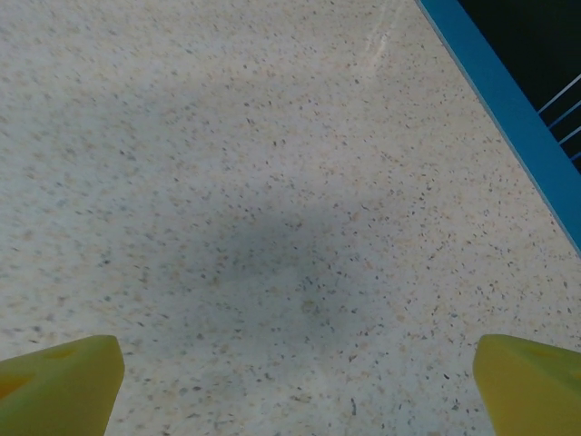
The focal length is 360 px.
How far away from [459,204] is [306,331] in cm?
14.8

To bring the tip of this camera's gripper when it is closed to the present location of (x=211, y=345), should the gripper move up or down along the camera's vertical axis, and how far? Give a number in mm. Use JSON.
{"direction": "down", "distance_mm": 29}

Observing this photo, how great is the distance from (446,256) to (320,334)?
0.335ft

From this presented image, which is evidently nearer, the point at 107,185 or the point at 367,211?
the point at 107,185

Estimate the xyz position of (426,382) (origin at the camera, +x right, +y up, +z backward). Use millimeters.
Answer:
(74, -89, -194)

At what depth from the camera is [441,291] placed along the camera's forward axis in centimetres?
22.2

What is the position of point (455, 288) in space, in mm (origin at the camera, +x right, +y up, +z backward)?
(104, -42, -225)

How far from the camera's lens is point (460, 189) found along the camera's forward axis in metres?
0.263

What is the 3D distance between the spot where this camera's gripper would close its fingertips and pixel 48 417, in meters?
0.055

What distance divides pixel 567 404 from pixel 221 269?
0.540 ft

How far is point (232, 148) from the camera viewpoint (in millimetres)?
241

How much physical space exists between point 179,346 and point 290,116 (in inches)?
6.85

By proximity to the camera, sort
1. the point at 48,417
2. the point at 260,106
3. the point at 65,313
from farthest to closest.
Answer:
the point at 260,106, the point at 65,313, the point at 48,417

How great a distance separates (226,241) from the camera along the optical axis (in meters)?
0.210

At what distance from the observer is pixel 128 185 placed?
214 mm

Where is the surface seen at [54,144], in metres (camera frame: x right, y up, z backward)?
(-0.146, 0.047, -0.216)

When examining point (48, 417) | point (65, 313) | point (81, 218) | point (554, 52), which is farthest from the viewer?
point (554, 52)

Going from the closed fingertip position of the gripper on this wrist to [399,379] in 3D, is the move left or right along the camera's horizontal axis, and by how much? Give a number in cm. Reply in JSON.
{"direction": "right", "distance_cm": 5.8}

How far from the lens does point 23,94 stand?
0.228m

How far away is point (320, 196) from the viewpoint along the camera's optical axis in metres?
0.236

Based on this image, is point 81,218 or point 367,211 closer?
point 81,218

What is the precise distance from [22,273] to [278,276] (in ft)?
0.436

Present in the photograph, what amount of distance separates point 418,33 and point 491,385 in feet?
1.154

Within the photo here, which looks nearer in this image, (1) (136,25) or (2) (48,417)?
(2) (48,417)

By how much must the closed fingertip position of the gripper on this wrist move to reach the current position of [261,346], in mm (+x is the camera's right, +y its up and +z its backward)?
(-17, -31, -94)

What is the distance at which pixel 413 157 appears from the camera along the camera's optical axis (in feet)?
0.881

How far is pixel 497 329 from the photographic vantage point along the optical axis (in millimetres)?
217
